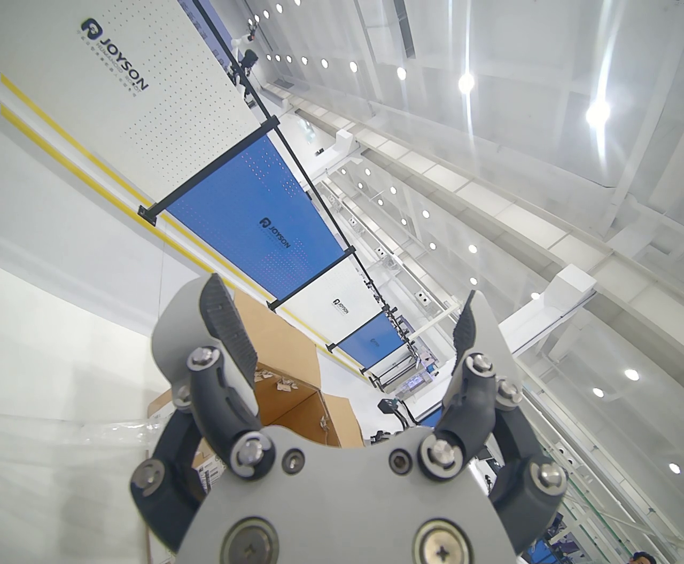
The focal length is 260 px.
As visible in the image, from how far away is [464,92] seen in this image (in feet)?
24.081

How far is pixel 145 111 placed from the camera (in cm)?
148.6

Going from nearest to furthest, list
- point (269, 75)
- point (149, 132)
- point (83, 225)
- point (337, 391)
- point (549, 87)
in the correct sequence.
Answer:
point (83, 225)
point (149, 132)
point (337, 391)
point (549, 87)
point (269, 75)

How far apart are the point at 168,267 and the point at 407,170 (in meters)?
10.810

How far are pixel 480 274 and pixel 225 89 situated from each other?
388.24 inches

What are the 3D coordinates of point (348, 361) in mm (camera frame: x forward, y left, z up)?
(4368, 6, -1357)

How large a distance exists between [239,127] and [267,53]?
1446.2 cm

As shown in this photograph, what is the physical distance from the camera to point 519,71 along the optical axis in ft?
19.212

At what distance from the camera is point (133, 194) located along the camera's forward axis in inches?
70.81

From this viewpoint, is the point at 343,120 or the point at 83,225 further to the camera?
the point at 343,120

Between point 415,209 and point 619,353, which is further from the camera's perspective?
point 415,209

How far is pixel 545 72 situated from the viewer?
5.419 metres

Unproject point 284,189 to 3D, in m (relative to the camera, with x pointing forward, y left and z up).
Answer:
(2.155, 0.545, 0.792)

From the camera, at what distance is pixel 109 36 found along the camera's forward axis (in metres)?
1.182

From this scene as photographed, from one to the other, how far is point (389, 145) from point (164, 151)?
37.545 ft

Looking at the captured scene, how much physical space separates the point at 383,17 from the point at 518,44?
14.167 feet

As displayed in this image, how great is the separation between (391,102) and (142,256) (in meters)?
11.333

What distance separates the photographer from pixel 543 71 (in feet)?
17.879

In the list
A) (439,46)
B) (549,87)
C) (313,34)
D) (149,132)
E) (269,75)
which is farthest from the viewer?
(269,75)

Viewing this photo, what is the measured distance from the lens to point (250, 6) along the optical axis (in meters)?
10.480

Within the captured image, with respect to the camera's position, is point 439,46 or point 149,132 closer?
point 149,132

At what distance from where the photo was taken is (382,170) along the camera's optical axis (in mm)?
12190

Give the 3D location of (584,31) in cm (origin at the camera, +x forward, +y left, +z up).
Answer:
(433.6, -476.0, 508.0)
